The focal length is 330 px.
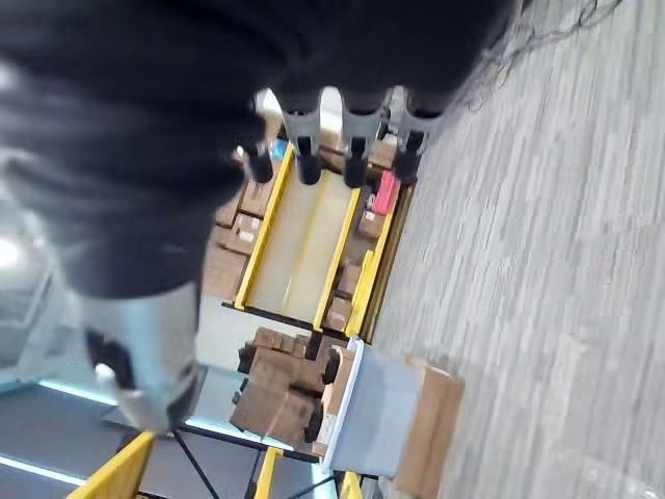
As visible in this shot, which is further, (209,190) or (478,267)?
(478,267)

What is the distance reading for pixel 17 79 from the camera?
51 millimetres

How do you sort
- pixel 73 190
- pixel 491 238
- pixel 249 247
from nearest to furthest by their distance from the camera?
pixel 73 190 → pixel 491 238 → pixel 249 247

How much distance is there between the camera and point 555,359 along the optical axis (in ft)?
2.95

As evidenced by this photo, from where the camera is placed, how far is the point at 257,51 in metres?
0.06

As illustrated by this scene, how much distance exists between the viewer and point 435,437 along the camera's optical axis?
1264 millimetres

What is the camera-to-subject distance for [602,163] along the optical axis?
0.93 metres

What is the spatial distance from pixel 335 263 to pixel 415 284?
868 millimetres

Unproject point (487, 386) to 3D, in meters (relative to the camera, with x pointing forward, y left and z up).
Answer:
(1.150, -0.604, -0.434)

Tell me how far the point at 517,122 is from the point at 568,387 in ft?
3.87

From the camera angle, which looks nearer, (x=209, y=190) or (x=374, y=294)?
(x=209, y=190)

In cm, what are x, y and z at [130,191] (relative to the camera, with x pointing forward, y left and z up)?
(6.7, 3.8, 1.5)

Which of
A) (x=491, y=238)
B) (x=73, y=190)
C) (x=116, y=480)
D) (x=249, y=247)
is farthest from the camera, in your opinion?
(x=249, y=247)

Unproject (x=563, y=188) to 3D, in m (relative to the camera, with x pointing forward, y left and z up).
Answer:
(1.058, -0.802, 0.242)

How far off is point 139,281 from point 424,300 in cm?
200.1

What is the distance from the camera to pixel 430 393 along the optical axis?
127.4cm

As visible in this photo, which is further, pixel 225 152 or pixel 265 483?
pixel 265 483

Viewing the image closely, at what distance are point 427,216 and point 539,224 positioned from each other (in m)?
1.30

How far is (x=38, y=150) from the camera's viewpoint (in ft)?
0.19

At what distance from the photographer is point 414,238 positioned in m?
2.55

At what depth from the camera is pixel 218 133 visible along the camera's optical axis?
67mm

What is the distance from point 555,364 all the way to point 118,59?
3.711ft
